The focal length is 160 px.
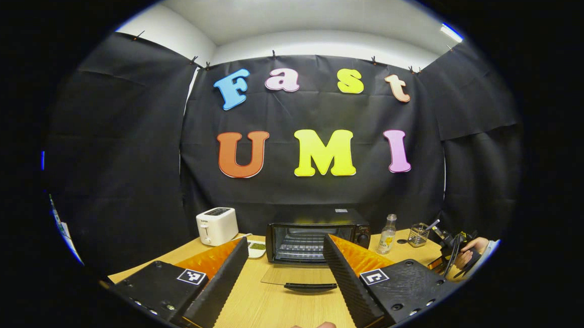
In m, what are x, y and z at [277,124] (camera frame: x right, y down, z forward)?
(-0.083, -0.265, 0.926)

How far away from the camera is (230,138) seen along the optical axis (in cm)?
91.5

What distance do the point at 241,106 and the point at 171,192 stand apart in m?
0.750

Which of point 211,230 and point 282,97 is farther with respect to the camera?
point 282,97

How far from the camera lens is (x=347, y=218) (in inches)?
20.12

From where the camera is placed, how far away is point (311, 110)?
922 millimetres

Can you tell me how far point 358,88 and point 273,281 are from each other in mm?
1246

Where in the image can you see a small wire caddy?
(419, 234)

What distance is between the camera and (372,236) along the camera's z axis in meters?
0.694

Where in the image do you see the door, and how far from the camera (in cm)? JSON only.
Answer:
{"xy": [300, 278], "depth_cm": 40.1}

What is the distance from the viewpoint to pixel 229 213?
70.5 centimetres

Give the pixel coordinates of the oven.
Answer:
[317, 234]

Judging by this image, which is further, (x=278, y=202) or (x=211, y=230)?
(x=278, y=202)

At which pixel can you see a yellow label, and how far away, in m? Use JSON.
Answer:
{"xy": [387, 234], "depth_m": 0.479}

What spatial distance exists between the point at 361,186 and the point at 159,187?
3.728 ft

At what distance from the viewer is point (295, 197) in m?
0.855

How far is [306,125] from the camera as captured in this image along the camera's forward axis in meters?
0.915

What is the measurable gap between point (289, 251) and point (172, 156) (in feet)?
2.810

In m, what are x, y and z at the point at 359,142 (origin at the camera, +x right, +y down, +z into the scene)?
(0.394, -0.142, 0.875)

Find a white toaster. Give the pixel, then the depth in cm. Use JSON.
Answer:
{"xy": [216, 225], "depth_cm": 57.7}

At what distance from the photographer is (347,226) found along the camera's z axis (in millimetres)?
450

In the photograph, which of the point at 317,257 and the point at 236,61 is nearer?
the point at 317,257
